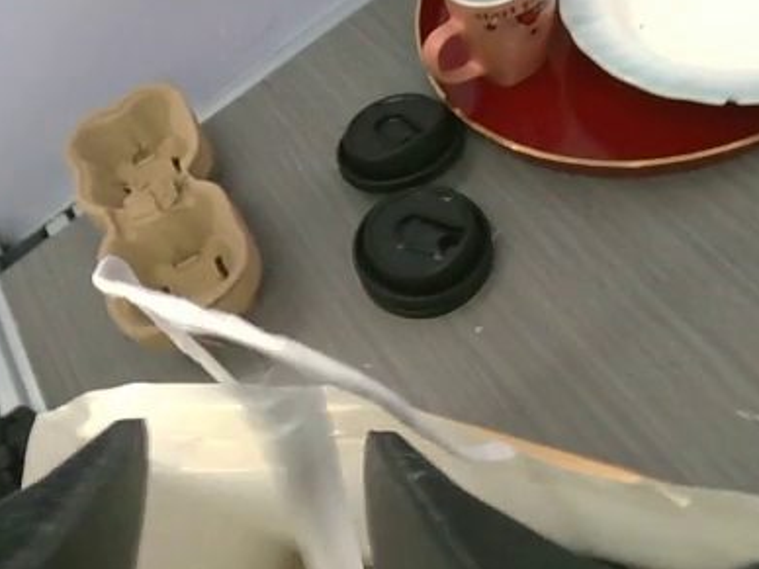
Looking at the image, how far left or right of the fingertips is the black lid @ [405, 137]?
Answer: Right 9.5 centimeters.
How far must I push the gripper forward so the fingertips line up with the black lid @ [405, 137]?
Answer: 36.5 centimeters.
